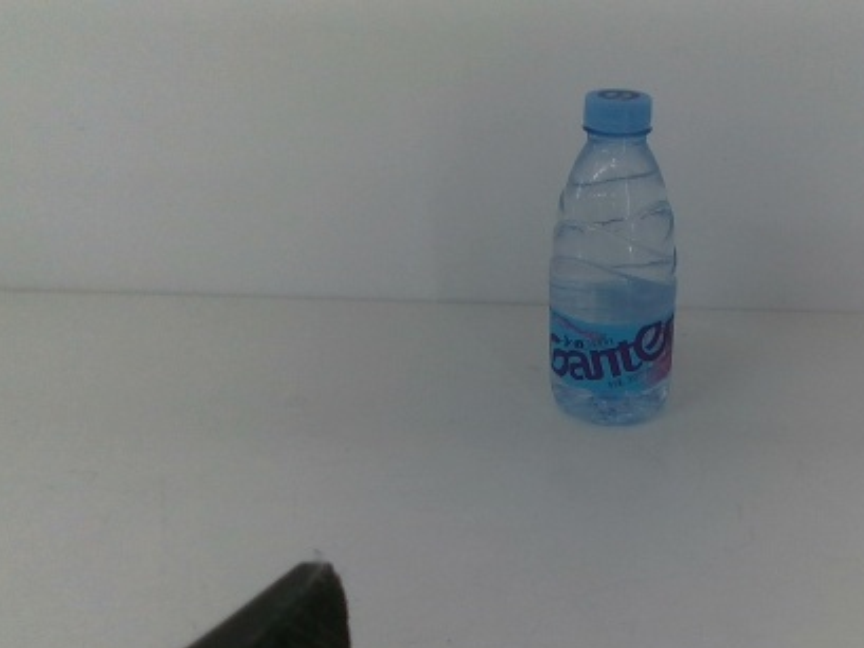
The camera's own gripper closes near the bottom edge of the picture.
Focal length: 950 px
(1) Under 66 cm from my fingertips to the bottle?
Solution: yes
